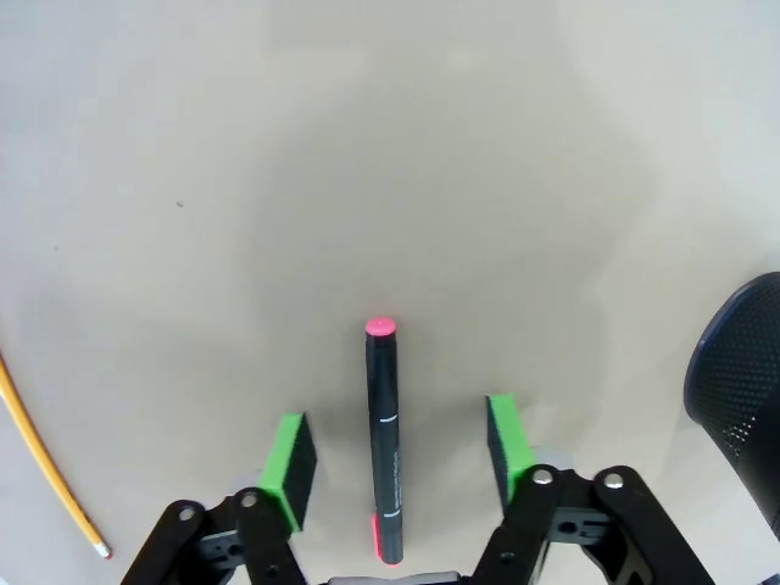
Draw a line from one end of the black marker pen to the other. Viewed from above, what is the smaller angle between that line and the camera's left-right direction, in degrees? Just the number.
89
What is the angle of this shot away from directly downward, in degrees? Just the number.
25
